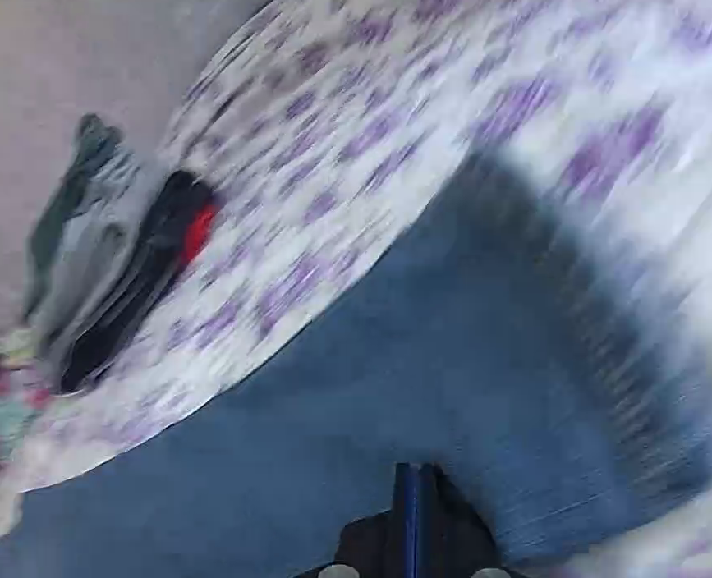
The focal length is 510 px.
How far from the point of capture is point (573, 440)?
106mm

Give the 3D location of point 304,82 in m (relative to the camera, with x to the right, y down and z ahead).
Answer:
(-0.083, -0.309, 0.711)

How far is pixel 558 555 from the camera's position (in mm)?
93

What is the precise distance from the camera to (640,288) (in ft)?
0.390

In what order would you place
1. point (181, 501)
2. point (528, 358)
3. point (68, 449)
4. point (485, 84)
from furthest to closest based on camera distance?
point (68, 449) → point (485, 84) → point (181, 501) → point (528, 358)

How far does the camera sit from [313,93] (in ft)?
2.232

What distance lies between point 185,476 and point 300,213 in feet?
0.768

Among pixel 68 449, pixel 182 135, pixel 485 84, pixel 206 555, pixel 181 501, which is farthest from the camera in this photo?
pixel 182 135

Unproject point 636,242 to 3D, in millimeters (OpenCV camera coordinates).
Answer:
(80, -15, 130)

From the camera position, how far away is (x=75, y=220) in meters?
0.491

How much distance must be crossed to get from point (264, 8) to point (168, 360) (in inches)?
26.48

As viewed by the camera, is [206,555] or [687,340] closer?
[687,340]

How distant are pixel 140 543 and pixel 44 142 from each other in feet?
3.225

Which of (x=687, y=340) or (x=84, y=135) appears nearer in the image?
(x=687, y=340)

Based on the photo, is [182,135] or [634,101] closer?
[634,101]

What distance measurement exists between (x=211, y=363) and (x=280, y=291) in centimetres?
6.5

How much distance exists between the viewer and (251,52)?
2.491 ft

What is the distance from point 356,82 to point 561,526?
1.928ft

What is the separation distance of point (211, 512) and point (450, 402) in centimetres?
10.6

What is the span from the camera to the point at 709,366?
92 millimetres

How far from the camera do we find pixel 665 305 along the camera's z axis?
11.0 cm

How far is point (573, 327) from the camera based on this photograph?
125 mm

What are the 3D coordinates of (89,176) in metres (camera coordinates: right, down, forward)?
(-0.286, -0.126, 0.478)
